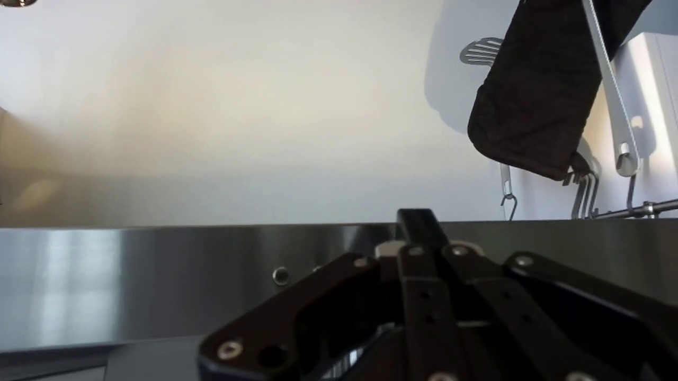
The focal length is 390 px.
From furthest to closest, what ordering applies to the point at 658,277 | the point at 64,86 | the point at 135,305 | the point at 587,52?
the point at 64,86 > the point at 587,52 > the point at 658,277 > the point at 135,305

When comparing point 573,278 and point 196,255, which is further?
point 196,255

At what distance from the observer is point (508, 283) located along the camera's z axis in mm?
102

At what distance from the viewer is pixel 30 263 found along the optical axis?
165mm

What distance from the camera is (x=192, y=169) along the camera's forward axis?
0.662 m

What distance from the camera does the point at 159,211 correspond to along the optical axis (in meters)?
0.644

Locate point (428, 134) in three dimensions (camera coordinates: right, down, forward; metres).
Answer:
(0.166, -0.110, 0.745)

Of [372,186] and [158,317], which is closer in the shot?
[158,317]

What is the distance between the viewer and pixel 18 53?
2.091 ft

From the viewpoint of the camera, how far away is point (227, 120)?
68.2 centimetres

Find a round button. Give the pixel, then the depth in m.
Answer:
(280,275), 0.182 m

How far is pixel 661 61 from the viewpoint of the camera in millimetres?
484

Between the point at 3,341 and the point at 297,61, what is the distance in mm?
638

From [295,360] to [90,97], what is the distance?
72.0 centimetres

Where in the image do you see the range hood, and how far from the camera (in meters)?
(69,291), 0.166 meters

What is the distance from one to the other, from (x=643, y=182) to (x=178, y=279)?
0.534 metres

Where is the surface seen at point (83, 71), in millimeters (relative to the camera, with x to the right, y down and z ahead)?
(-432, -202, 651)

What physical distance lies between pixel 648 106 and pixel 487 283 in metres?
0.525

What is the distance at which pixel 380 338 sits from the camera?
0.092m
